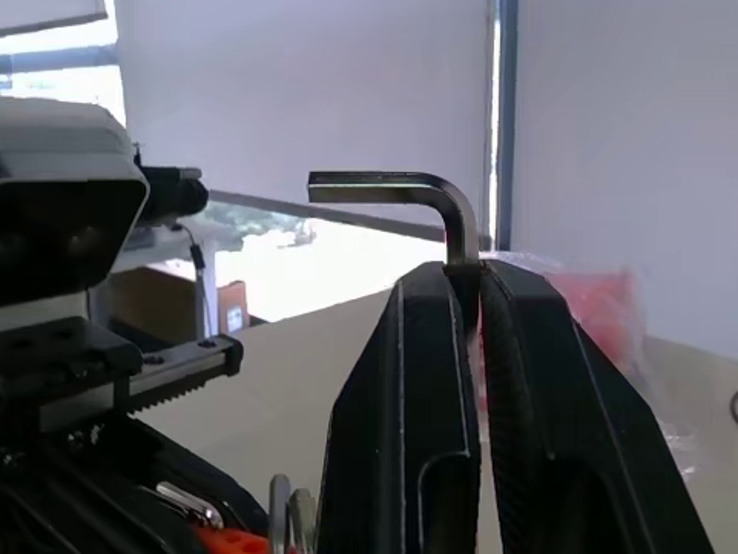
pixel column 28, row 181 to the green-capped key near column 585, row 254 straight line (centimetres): can't see any green-capped key
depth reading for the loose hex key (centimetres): 10.2
